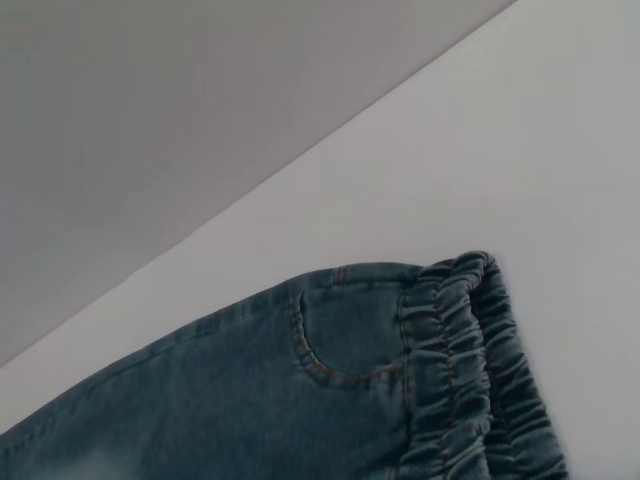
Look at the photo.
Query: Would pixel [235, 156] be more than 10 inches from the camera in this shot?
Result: yes
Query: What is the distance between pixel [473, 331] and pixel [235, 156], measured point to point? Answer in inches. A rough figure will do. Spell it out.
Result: eleven inches
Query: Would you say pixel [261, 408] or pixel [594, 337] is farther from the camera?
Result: pixel [261, 408]
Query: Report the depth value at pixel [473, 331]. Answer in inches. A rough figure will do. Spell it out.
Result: eleven inches
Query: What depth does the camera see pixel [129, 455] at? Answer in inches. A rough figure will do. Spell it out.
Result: seventeen inches
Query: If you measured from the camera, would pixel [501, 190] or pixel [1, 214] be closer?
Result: pixel [501, 190]
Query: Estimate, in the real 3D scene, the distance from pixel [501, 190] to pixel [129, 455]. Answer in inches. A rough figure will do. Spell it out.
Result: twelve inches
